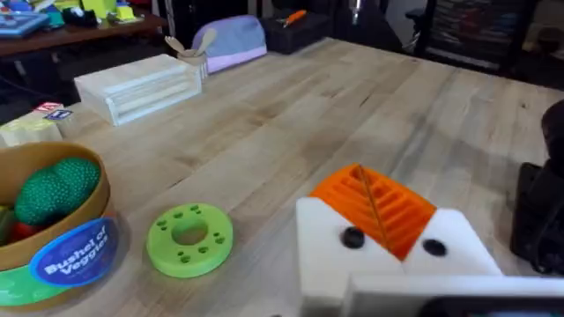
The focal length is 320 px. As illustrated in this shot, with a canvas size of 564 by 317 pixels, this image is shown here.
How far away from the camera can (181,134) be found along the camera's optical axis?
0.53m

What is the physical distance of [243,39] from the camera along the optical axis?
77.8cm

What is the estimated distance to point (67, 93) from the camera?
4.714 feet

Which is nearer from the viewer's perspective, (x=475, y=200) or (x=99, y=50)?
(x=475, y=200)

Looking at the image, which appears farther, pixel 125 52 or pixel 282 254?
pixel 125 52

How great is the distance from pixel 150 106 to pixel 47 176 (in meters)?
0.34

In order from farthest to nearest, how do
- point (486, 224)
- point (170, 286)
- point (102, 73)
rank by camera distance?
point (102, 73) > point (486, 224) > point (170, 286)

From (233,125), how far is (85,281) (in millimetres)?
332

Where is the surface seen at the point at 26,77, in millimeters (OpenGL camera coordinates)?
(-1028, 341, -1305)

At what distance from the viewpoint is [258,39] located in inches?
32.44

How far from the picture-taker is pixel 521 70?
4.855 feet

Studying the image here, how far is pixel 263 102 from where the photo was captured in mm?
634

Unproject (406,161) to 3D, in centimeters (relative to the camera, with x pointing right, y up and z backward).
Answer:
(19.5, 0.0, -49.2)

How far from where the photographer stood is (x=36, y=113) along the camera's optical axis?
0.51m

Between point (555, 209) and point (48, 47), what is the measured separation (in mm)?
1630

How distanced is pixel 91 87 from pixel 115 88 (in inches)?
1.62

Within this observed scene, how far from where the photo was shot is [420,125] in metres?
0.58

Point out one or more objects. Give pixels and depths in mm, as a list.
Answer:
- tan bucket (55, 251): 246 mm
